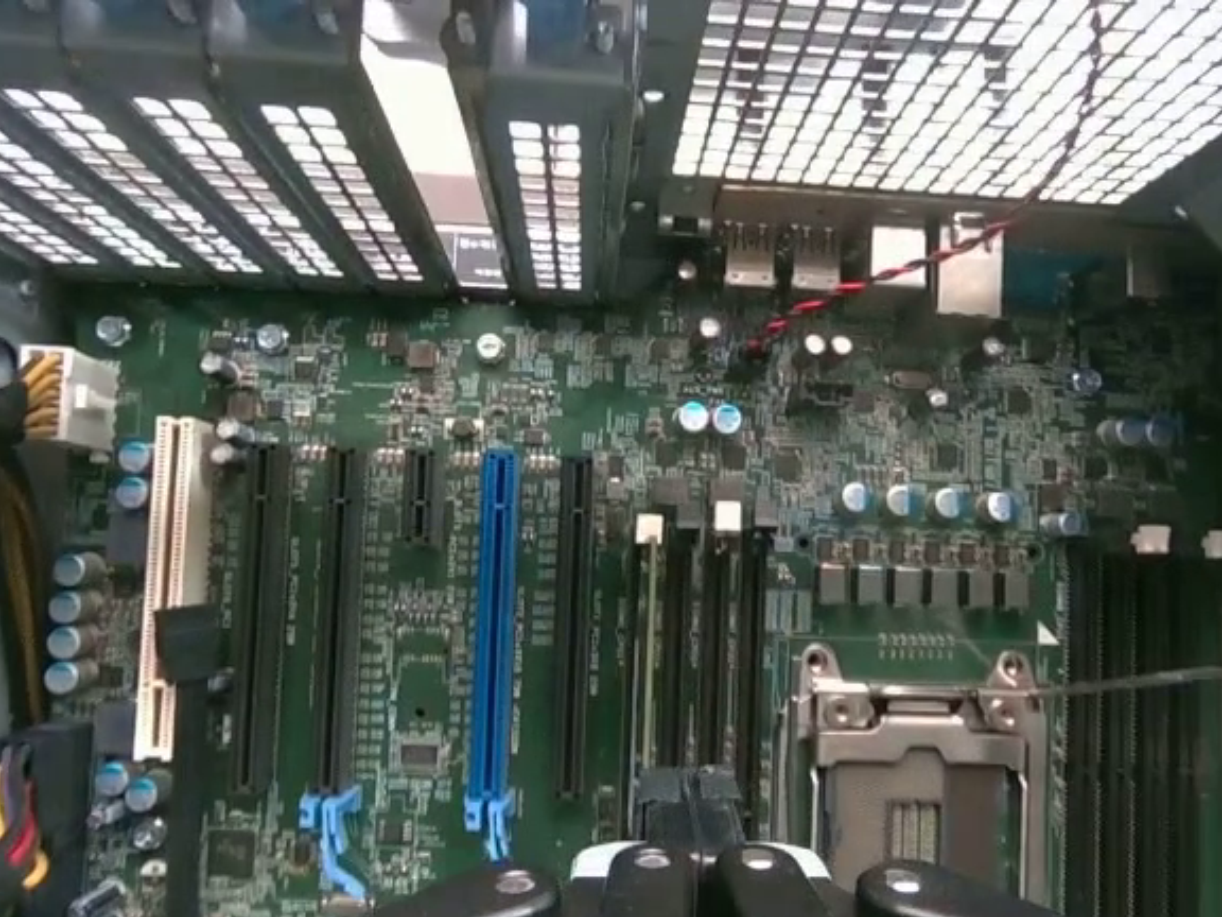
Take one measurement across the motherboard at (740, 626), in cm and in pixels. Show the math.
True size: about 30.8 cm
Edges: (79, 652), (1201, 609)
Size in pixels = sqrt((1201 - 79)^2 + (652 - 609)^2) = 1123 px
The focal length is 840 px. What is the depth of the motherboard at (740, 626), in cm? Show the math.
Depth = focal length * true size / size in pixels = 840 * 30.8 / 1123 = 23.0 cm
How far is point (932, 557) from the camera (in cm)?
23.4
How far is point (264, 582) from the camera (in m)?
0.21
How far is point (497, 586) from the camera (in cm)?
22.0
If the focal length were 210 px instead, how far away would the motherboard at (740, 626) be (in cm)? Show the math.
Depth = focal length * true size / size in pixels = 210 * 30.8 / 1123 = 5.8 cm
